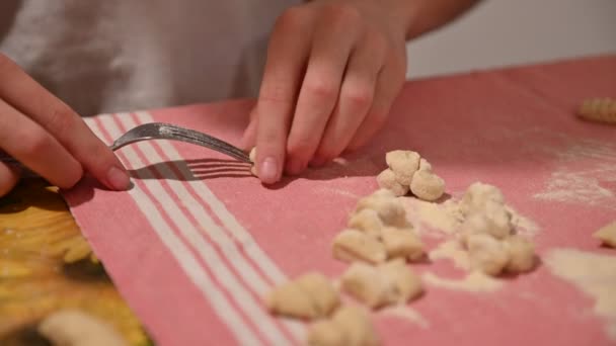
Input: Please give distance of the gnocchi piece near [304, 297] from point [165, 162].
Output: 5.9 inches.
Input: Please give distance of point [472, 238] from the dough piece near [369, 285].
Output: 2.3 inches.
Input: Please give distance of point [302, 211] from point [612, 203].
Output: 5.9 inches.
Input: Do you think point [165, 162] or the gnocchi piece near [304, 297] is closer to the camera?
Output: The gnocchi piece near [304, 297].
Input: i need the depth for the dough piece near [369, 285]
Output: 16.1 inches.
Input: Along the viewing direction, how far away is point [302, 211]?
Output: 18.8 inches.
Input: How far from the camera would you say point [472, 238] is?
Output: 17.4 inches.
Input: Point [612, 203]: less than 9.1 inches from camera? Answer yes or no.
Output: No.
